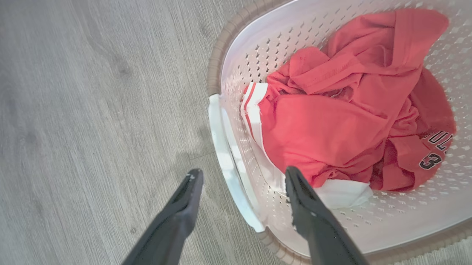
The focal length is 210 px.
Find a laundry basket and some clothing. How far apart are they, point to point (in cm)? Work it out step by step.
Laundry basket: pixel (407, 223), depth ~ 19.2 cm
Clothing: pixel (352, 117), depth ~ 24.5 cm
Gap in the image plane ~ 11.1 cm
Depth gap = 24.5 - 19.2 = 5.3 cm
Distance = sqrt(gap in the image plane**2 + depth gap**2) = sqrt(11.1**2 + 5.3**2) = 12.3 cm
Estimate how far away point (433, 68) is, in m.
0.254
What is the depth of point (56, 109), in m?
0.344
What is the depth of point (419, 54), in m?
0.219
